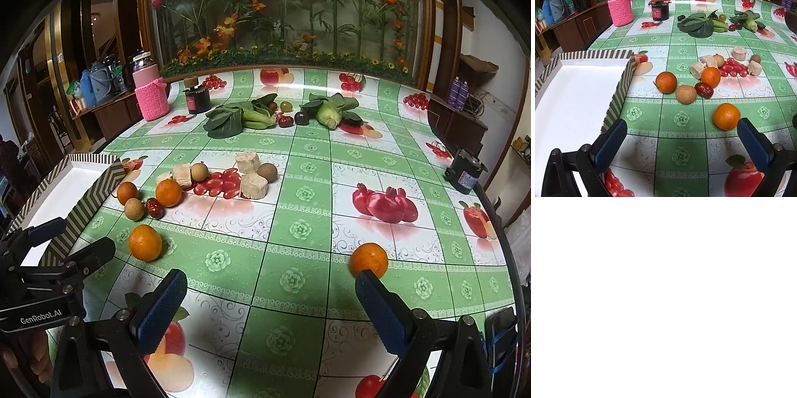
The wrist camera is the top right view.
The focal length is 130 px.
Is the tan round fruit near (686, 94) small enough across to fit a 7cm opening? yes
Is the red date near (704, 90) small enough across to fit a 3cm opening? yes
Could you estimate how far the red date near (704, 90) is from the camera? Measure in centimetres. 17.8
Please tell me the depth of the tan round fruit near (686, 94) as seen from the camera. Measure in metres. 0.168
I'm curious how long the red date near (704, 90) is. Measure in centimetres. 2.9
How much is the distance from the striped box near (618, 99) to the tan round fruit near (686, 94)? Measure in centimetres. 9.2
